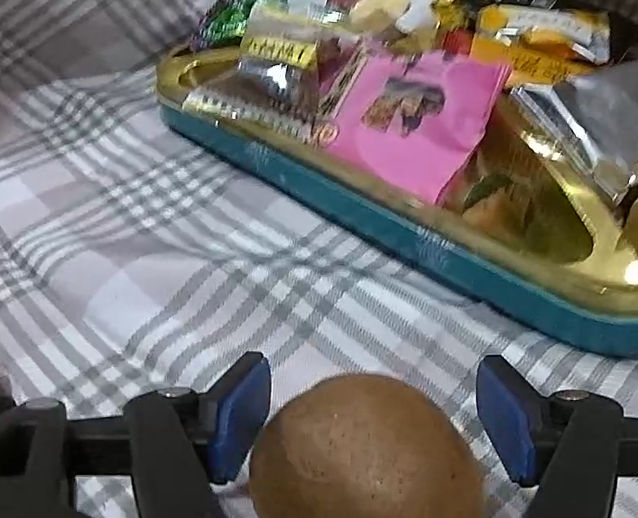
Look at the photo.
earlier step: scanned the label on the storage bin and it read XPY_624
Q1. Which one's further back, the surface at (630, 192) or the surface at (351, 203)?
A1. surface at (351, 203)

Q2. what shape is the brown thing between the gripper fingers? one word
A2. round

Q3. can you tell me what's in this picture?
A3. a gripper with blue pads is around a smooth brown object on a plaid cloth, with a gold and teal tray of wrapped snacks behind it.

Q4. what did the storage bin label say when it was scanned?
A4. the storage bin label read XPY_624.

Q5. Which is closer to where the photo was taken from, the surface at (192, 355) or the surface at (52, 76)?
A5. surface at (192, 355)

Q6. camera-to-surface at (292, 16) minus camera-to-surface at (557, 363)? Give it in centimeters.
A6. 10.2

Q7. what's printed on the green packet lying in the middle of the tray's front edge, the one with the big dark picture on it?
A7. that packet is pink, not green

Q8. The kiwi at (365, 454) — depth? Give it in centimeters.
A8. 13.0

